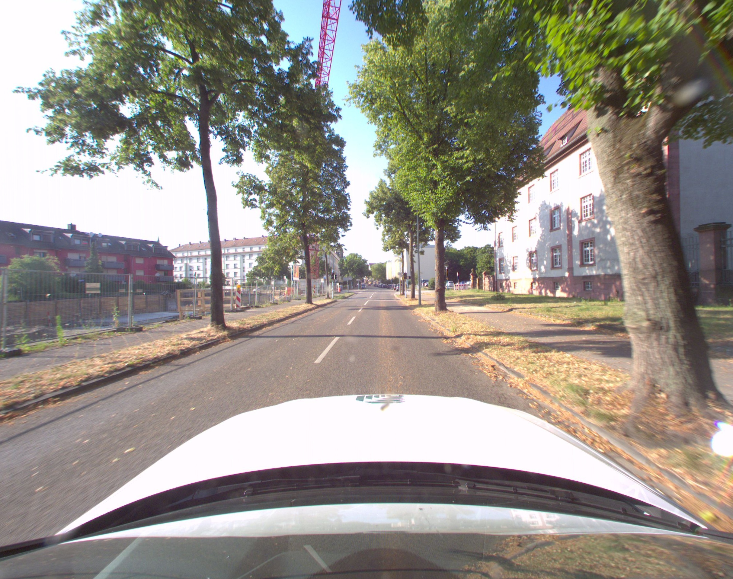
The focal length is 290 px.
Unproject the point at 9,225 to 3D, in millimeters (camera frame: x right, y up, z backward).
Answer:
(-61851, 10996, -52790)

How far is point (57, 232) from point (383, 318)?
75989 mm

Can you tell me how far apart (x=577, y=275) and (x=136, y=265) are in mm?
82060

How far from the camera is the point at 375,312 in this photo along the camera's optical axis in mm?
16714

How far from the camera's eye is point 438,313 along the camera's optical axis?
46.0 ft

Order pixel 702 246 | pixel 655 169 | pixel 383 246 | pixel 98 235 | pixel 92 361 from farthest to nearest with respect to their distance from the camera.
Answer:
pixel 98 235 > pixel 383 246 > pixel 702 246 > pixel 92 361 > pixel 655 169

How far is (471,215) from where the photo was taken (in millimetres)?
16872

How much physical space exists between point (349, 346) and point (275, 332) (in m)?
4.00

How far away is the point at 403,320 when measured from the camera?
1279cm

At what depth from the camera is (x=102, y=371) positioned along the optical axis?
216 inches

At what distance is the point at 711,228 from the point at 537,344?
45.8ft

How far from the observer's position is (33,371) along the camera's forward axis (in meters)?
5.61

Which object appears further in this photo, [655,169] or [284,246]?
[284,246]

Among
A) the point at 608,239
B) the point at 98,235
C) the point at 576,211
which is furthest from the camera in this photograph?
the point at 98,235

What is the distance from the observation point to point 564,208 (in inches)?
909

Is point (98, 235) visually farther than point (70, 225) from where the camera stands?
Yes

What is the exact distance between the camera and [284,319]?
14.7 meters

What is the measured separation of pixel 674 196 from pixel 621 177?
58.9 feet

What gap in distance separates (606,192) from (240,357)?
7.11m

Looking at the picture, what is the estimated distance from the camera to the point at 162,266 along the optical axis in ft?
239

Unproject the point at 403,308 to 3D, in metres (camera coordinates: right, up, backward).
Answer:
(2.48, -1.29, -19.48)

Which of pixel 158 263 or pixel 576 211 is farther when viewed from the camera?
pixel 158 263

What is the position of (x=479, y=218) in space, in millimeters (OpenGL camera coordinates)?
(6497, 3989, -16435)
